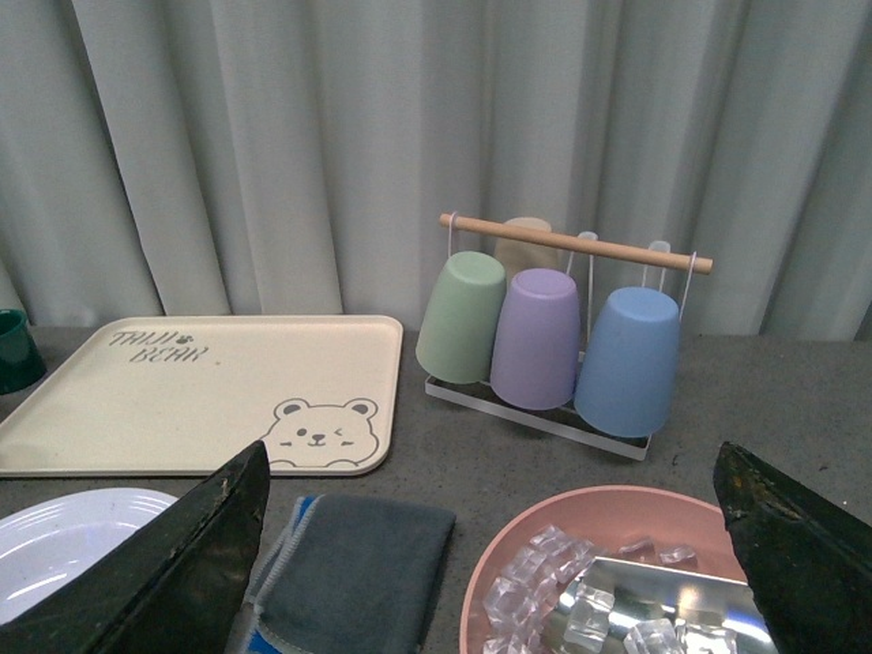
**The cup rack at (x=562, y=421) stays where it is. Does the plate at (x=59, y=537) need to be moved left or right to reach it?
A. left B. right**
B

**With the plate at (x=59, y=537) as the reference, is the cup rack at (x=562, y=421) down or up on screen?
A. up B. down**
A

